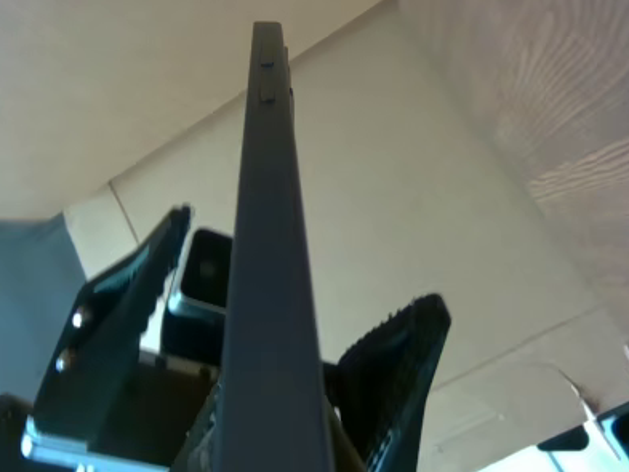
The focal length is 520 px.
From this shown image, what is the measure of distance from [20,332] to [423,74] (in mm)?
1495

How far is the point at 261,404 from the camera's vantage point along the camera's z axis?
65 mm

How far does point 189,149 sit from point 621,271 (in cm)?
73.9

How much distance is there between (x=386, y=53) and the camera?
3.066ft

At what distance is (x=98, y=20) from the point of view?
0.559 m

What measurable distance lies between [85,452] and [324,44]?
35.68 inches

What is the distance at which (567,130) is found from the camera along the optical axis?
552 millimetres

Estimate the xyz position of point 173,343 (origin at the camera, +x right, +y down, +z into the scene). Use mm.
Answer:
(-69, 53, 254)

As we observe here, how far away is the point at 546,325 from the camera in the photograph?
879 millimetres

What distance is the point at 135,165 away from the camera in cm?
102.8

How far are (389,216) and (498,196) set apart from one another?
185 mm

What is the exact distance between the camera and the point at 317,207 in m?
0.956

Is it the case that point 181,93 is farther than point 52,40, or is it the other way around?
point 181,93

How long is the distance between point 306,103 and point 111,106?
0.362 metres

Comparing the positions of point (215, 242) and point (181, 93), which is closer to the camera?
point (215, 242)

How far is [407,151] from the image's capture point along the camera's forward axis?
0.926 metres

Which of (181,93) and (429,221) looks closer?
(181,93)

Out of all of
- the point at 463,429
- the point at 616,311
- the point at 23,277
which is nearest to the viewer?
the point at 616,311

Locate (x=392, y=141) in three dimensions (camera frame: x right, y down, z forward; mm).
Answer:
(138, -169, 931)

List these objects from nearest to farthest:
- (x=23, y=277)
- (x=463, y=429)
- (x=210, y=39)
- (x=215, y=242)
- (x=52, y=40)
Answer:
(x=215, y=242) < (x=52, y=40) < (x=210, y=39) < (x=463, y=429) < (x=23, y=277)

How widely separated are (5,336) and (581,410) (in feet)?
5.359

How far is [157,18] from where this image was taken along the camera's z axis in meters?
0.613

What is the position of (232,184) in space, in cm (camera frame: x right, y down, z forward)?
(-15.5, -9.7, 97.5)
